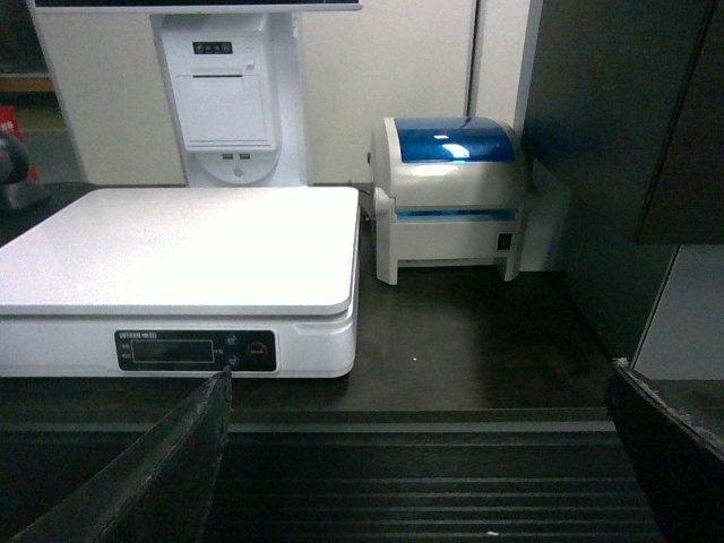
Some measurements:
I'd like to know how much farther the spot at (459, 152) is than the dark panel at (611, 170) from where the camera is.
A: 30.7 in
B: 7.2 in
C: 3.5 in
D: 14.8 in
Answer: B
How far apart are the spot at (632, 37) and the spot at (222, 59) in real space, point to point?
A: 18.0 in
B: 35.9 in
Answer: A
Note to self: check how much farther the spot at (273, 360) is from the camera than the spot at (632, 37).
A: 1.6 in
B: 16.9 in
C: 7.7 in
D: 3.5 in
Answer: D
Camera-to-spot at (505, 329) range?
A: 44.7 in
B: 18.9 in
C: 12.3 in
D: 29.1 in
Answer: B
I want the one farther from the camera, the spot at (519, 360) or the spot at (222, 59).
A: the spot at (222, 59)
B: the spot at (519, 360)
Answer: A
What's the distance from my viewpoint to the spot at (584, 287)?
A: 36.9 in
B: 70.0 in
C: 19.4 in
Answer: C
